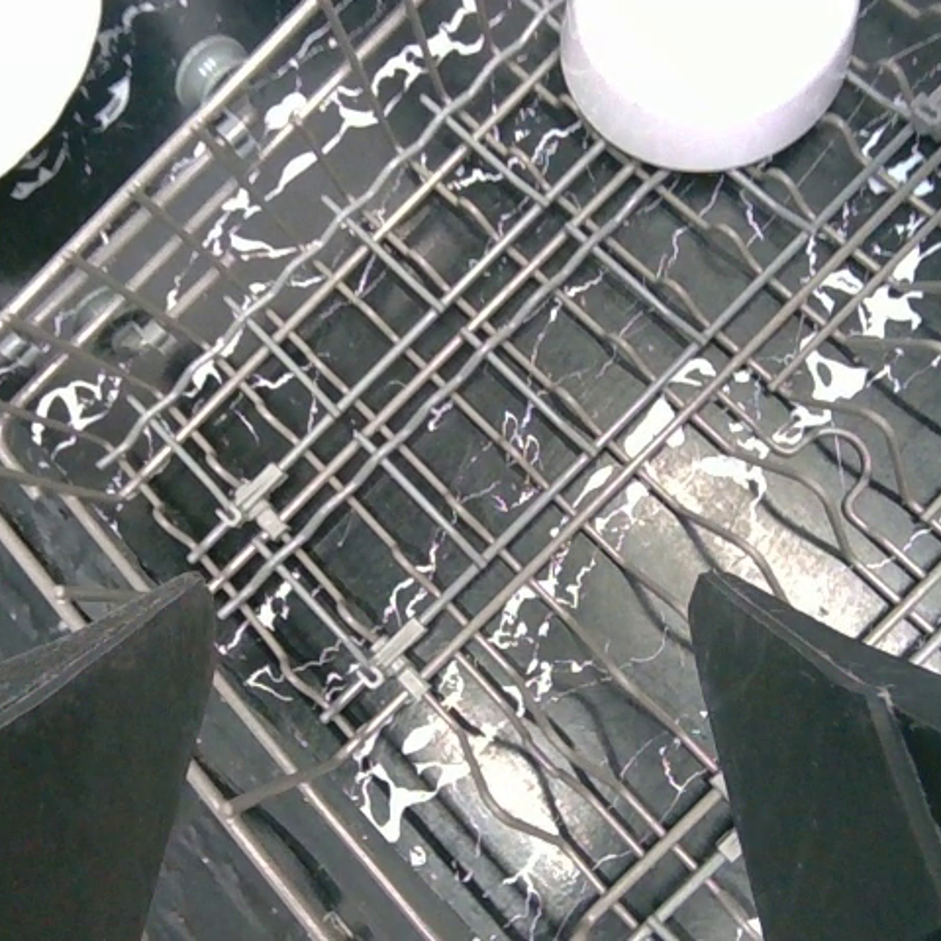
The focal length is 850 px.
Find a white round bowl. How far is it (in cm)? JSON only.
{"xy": [708, 69], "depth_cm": 28.7}
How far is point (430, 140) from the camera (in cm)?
35.2
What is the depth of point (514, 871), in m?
0.307
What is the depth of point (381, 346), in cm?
35.2
